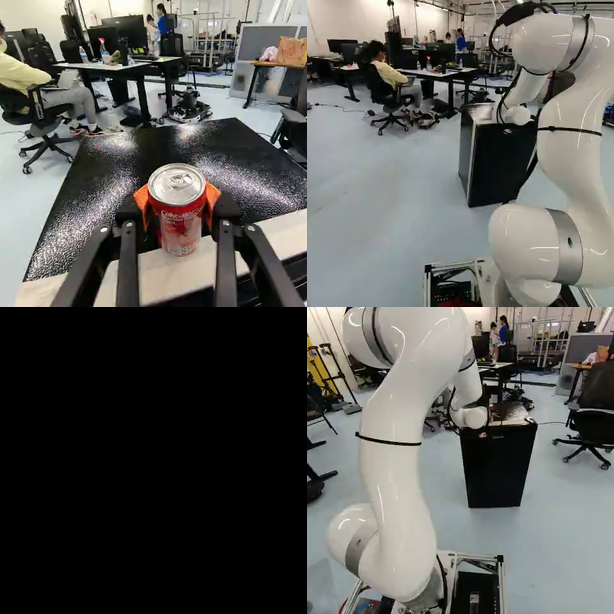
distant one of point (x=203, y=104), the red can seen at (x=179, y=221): Point (x=203, y=104)
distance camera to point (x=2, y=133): 2.56 metres
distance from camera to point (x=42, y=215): 1.25 metres
